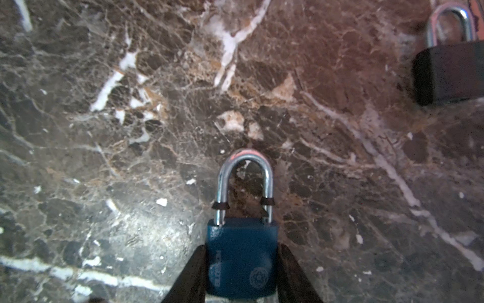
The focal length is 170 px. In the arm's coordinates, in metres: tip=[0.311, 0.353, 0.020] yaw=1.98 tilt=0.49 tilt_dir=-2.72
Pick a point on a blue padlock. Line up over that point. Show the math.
Blue padlock: at (242, 262)
Going straight down, the gripper lands at: (238, 254)
Offset right in the picture: about 0.003 m
Offset up in the picture: about 0.001 m
Picture right, in the arm's axes = (cos(yaw), sin(yaw)) = (cos(1.98), sin(1.98)) = (-0.398, 0.917)
Picture up, in the arm's axes = (-sin(yaw), cos(yaw)) = (-0.917, -0.398)
Move = offset right * picture right + offset up * picture up = 0.003 * (-0.398, 0.917) + 0.001 * (-0.917, -0.398) = (-0.002, 0.002) m
Goal = tip + move = (0.311, 0.353) + (-0.002, 0.002) = (0.309, 0.355) m
Distance to move = sqrt((-0.002)^2 + 0.002^2) = 0.003 m
Already lined up (within 0.02 m)? 0.003 < 0.02, so yes
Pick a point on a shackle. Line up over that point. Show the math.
Shackle: at (222, 188)
Going straight down, the gripper lands at: (238, 254)
Offset right in the picture: about -0.008 m
Offset up in the picture: about 0.035 m
Picture right, in the arm's axes = (cos(yaw), sin(yaw)) = (cos(1.98), sin(1.98)) = (-0.398, 0.917)
Picture up, in the arm's axes = (-sin(yaw), cos(yaw)) = (-0.917, -0.398)
Move = offset right * picture right + offset up * picture up = -0.008 * (-0.398, 0.917) + 0.035 * (-0.917, -0.398) = (-0.029, -0.021) m
Goal = tip + move = (0.311, 0.353) + (-0.029, -0.021) = (0.282, 0.332) m
Distance to move = sqrt((-0.029)^2 + (-0.021)^2) = 0.036 m
Already lined up (within 0.02 m)? 0.036 >= 0.02, so no
